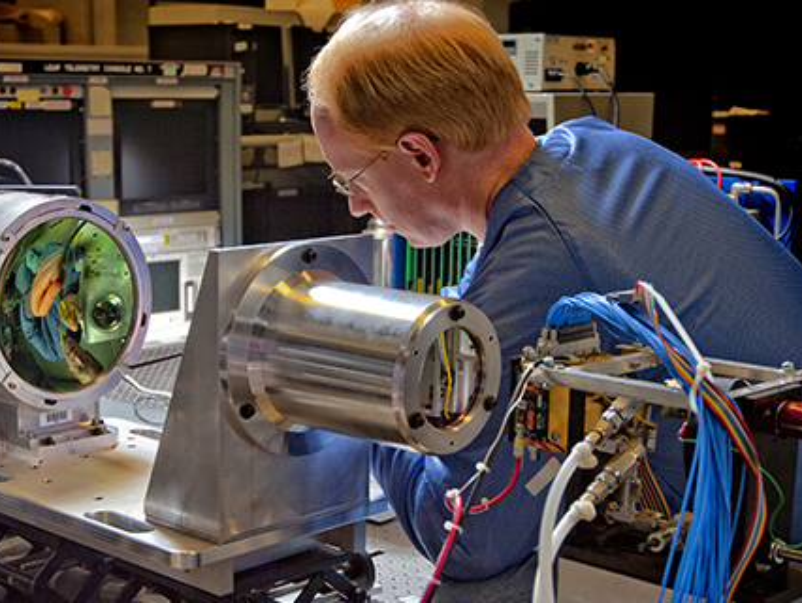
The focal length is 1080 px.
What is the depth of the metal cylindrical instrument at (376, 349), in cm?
109.2
